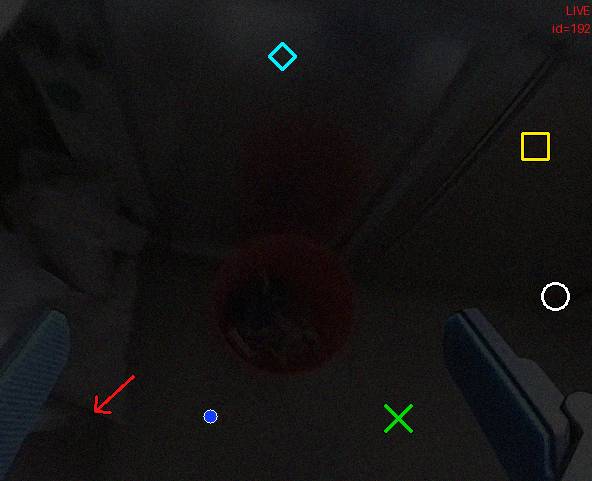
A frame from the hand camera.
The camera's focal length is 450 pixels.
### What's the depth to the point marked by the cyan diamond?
~29.7 centimetres

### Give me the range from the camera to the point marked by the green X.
~78.6 centimetres

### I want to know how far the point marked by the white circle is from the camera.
~81.4 centimetres

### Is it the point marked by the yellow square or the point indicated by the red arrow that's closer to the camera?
the point marked by the yellow square

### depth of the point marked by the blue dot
~73.4 centimetres

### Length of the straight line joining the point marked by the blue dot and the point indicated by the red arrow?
~21.6 centimetres

